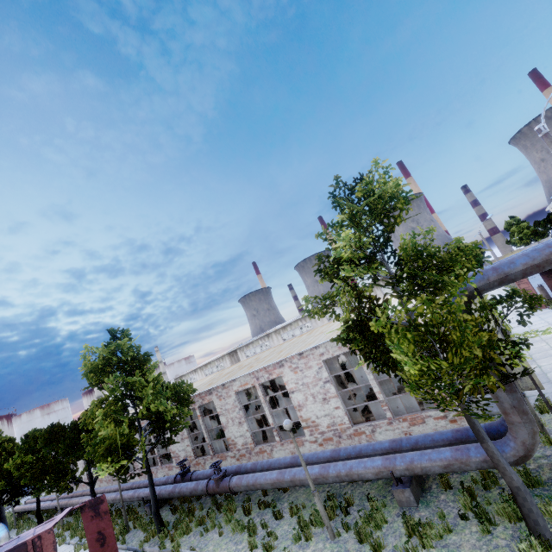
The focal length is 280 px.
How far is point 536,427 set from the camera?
21.6 feet

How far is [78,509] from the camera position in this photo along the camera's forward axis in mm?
22031

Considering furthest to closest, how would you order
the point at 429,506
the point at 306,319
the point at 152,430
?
1. the point at 306,319
2. the point at 152,430
3. the point at 429,506

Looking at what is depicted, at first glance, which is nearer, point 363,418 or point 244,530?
point 244,530

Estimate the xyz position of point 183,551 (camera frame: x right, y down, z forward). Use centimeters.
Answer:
(-355, 1056, 1058)

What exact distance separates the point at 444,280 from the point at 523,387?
9784 mm

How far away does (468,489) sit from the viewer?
7.36 m

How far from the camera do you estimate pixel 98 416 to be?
1274cm

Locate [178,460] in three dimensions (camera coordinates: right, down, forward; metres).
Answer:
(-6.91, 12.99, 19.47)

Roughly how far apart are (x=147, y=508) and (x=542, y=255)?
21449 mm

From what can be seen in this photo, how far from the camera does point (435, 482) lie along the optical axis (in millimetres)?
8578

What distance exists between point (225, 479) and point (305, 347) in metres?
6.92

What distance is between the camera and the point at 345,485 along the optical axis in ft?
34.4

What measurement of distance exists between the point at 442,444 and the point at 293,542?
217 inches

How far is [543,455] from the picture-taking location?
25.6ft

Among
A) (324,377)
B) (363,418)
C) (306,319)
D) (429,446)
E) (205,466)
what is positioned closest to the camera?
(429,446)

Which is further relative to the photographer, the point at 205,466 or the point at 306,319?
the point at 306,319

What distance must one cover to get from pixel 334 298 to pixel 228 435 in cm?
1344

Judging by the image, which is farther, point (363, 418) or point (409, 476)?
point (363, 418)

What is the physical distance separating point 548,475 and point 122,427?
651 inches

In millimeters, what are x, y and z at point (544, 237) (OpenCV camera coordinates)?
(55303, -7900, 56812)

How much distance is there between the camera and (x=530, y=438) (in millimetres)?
6535

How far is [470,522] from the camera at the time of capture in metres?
6.78
